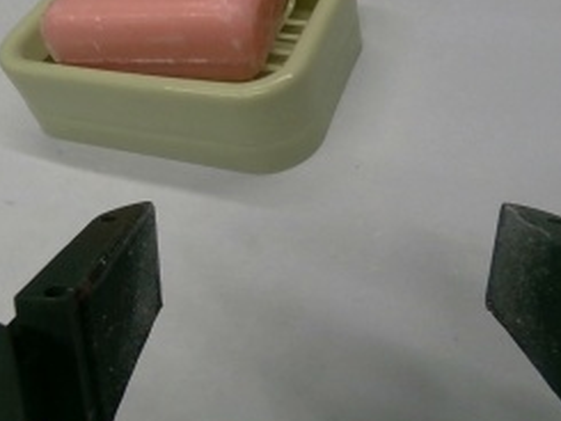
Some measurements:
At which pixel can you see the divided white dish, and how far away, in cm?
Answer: I don't see any divided white dish in this image.
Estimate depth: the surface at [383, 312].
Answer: ~13.3 centimeters
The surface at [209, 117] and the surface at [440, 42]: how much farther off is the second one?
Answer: ~3.6 centimeters
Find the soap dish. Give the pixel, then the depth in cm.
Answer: [188, 115], 15.8 centimeters
